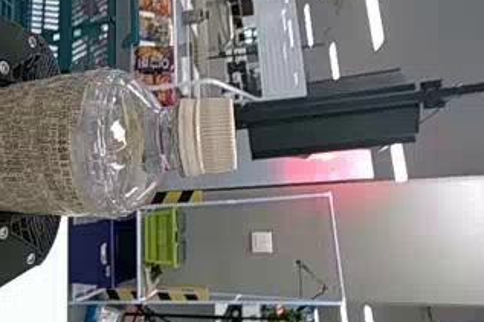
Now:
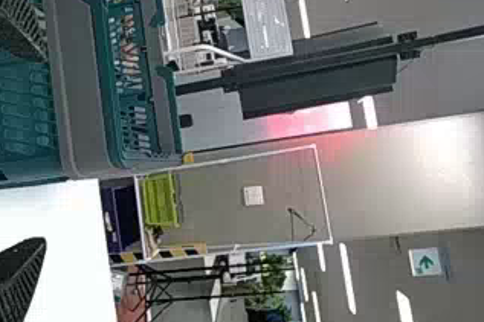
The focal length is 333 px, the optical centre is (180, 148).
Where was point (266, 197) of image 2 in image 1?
[275, 246]
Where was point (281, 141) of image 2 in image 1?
[295, 186]
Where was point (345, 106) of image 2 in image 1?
[367, 154]
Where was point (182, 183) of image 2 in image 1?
[187, 221]
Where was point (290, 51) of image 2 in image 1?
[304, 92]
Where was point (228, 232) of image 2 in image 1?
[229, 282]
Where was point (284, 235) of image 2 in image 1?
[292, 291]
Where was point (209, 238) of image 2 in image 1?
[211, 284]
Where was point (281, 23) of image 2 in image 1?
[296, 64]
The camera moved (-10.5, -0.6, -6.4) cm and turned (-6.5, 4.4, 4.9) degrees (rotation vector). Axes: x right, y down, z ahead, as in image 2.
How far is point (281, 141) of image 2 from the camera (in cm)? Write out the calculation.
Same point in image 1: (295, 186)
Lens distortion: small
With the camera's turn undone = (295, 186) rotated by (6.5, -4.4, -4.9) degrees = (268, 139)
Disparity in x = 268 − 281 = -13 px
Pixels from centre = 268 − 180 = 88 px
Depth = (focal length × move right − pixels from centre × move ahead) / disparity = (333 × (-10.5) − 88 × (-6.4)) / (-13) = (-3496.5 − (-563.2)) / (-13) = -2933.3 / (-13) = 225.6 cm
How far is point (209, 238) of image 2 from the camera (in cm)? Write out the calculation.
Same point in image 1: (211, 284)
Lens distortion: small
With the camera's turn undone = (211, 284) rotated by (6.5, -4.4, -4.9) degrees = (194, 239)
Disparity in x = 194 − 209 = -15 px
Pixels from centre = 194 − 180 = 14 px
Depth = (focal length × move right − pixels from centre × move ahead) / disparity = (333 × (-10.5) − 14 × (-6.4)) / (-15) = (-3496.5 − (-89.6)) / (-15) = -3406.9 / (-15) = 227.1 cm
